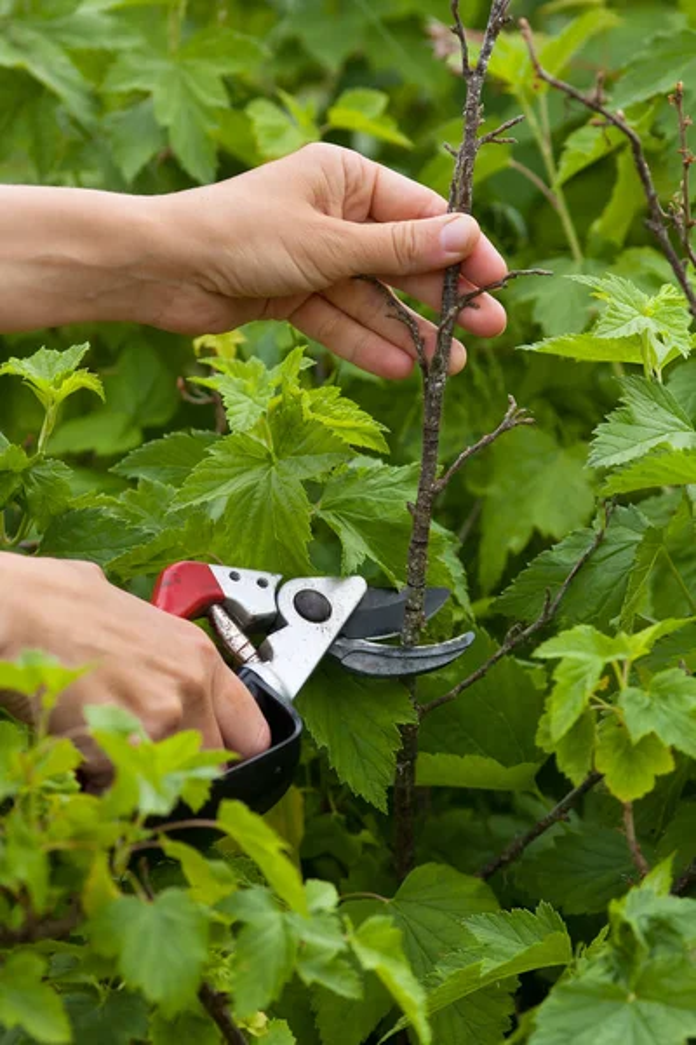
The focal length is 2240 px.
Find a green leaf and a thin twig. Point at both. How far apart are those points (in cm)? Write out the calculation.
Green leaf: at (267, 488), depth ≈ 106.8 cm
Thin twig: at (529, 629), depth ≈ 107.8 cm
Gap across the image ≈ 14.3 cm
Depth gap = 107.8 − 106.8 = 1.0 cm
Distance = √(gap across the image² + depth gap²) = √(14.3² + 1.0²) = 14.3 cm
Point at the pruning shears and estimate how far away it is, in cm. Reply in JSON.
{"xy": [293, 650], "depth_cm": 102.1}
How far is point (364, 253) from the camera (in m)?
1.100
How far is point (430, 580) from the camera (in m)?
1.090
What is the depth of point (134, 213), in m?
1.132
